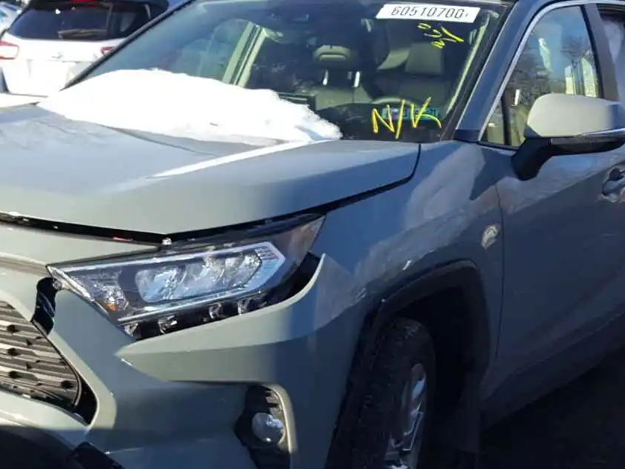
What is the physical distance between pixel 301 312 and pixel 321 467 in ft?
1.45

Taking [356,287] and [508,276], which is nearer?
[356,287]

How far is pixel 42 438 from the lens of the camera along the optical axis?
9.44 feet

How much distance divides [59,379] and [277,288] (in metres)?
0.59

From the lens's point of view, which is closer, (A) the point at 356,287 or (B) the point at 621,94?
(A) the point at 356,287

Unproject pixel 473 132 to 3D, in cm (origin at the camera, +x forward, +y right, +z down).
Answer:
(403, 53, -33)

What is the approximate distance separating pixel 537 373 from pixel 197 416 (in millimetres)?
2009

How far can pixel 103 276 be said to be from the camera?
9.57ft

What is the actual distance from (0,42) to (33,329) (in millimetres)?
9015

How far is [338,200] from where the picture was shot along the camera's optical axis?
327 cm

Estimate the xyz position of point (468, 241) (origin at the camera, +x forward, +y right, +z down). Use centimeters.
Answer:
(383, 49, 2)

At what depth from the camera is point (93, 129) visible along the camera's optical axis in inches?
157

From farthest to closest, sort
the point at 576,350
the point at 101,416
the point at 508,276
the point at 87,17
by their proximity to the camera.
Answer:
the point at 87,17 → the point at 576,350 → the point at 508,276 → the point at 101,416

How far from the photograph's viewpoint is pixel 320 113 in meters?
4.23

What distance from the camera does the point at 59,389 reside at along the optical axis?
2939 mm

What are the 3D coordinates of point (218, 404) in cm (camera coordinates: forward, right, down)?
(293, -23, 42)

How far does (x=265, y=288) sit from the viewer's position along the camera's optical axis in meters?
3.00

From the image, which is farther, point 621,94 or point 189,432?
point 621,94

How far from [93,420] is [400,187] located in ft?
3.90

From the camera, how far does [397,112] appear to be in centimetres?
415

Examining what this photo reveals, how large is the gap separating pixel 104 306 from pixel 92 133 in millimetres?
1149

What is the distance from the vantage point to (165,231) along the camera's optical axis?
295 cm

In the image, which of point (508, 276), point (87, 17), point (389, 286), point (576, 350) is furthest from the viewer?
point (87, 17)
